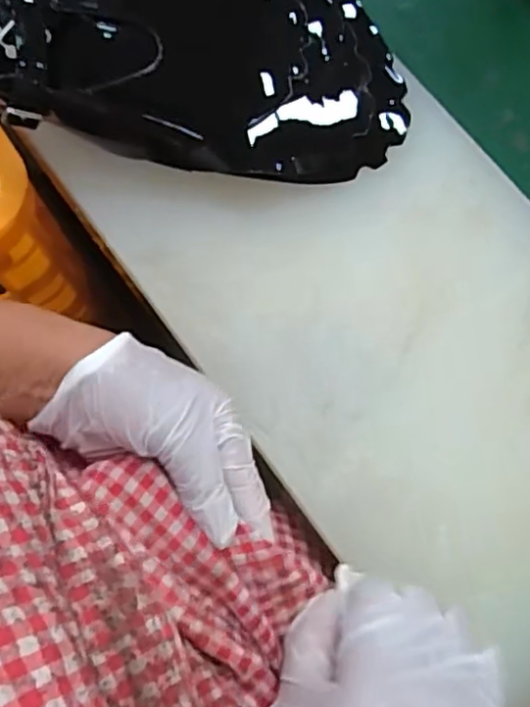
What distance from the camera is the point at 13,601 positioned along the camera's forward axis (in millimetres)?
210

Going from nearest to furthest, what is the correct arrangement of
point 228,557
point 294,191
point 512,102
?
1. point 228,557
2. point 294,191
3. point 512,102

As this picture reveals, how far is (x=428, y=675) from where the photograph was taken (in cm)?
26.1

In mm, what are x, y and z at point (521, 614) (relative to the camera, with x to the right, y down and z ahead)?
(143, 142, 353)

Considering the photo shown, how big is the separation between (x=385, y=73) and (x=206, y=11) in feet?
0.419

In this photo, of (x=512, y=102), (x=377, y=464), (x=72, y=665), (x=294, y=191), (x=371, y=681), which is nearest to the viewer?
(x=72, y=665)

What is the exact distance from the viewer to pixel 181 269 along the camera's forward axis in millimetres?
405

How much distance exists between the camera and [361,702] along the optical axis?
0.847ft

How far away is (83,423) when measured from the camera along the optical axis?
1.066 ft

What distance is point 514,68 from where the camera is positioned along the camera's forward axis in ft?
1.697

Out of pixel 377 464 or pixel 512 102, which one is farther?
pixel 512 102

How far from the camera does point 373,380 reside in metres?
0.382

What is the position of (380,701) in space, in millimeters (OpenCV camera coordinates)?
(46, 132, 256)

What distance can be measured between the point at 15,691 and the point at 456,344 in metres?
0.285

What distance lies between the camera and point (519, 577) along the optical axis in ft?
1.170

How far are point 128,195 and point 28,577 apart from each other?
0.834 feet

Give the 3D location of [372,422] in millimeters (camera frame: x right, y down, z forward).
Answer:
(65, 39, 379)

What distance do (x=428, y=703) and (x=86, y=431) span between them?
19.2 centimetres

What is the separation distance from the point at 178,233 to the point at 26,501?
8.14 inches

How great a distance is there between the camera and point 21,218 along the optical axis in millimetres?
490

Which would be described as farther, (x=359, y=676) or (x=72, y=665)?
(x=359, y=676)

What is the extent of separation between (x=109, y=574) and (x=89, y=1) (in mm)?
298

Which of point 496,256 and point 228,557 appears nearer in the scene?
point 228,557
